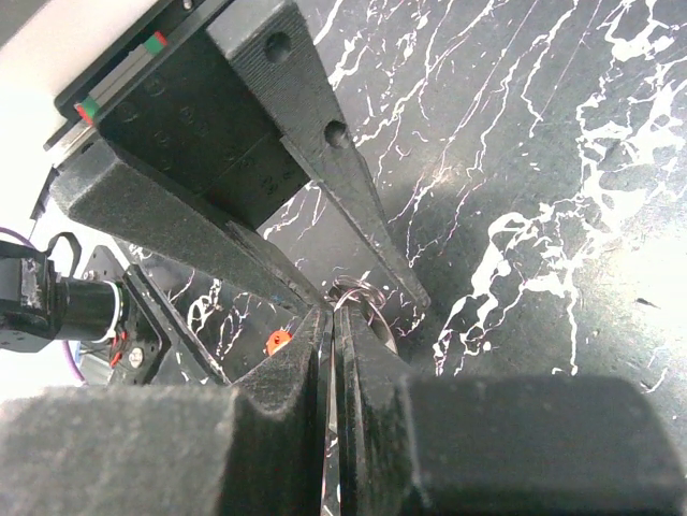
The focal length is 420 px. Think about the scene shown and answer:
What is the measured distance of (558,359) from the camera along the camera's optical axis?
207mm

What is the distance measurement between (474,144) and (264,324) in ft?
0.646

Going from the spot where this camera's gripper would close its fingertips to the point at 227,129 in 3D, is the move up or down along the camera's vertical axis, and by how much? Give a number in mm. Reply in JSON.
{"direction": "up", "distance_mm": 58}

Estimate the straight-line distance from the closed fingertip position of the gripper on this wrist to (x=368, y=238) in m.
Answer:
0.030

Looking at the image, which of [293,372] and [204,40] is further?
[204,40]

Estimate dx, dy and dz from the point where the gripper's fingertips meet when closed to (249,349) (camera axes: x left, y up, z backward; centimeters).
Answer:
(6.6, -5.2, -18.0)

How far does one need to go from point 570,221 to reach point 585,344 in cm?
6.2

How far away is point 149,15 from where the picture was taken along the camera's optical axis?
108mm

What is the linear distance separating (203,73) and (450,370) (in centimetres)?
19.3

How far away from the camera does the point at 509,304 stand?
22.5cm

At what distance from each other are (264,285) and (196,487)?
0.397 ft

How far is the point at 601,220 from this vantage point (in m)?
0.207

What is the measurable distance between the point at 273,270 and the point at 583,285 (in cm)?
15.4

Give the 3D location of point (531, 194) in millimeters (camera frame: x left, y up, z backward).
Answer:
(-102, 37, -229)

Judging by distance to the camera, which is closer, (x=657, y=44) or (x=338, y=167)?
(x=338, y=167)

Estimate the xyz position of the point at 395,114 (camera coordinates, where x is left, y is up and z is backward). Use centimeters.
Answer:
(-3.5, 10.1, -29.0)

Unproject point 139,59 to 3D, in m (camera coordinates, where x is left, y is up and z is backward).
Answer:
(0.053, 0.052, -0.108)

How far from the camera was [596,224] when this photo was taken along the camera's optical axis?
8.19 inches

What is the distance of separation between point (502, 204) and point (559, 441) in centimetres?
22.2

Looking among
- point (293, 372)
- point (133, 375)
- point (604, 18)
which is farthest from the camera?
point (133, 375)

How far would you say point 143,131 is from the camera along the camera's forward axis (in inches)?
4.53

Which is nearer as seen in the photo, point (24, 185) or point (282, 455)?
point (282, 455)

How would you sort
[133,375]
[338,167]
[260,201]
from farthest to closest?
1. [133,375]
2. [260,201]
3. [338,167]

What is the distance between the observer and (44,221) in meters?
0.625

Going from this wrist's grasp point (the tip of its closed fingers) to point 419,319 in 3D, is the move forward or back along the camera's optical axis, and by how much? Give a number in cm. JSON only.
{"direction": "forward", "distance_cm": 10.3}

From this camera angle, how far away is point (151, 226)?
4.75 inches

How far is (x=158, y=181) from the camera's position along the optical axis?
11.6 cm
